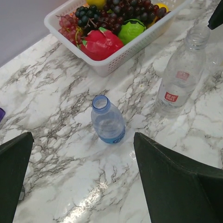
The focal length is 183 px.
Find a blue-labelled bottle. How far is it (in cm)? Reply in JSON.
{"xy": [108, 123], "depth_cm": 33.4}
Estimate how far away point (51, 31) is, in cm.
49.0
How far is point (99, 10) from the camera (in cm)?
54.2
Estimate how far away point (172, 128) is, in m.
0.432
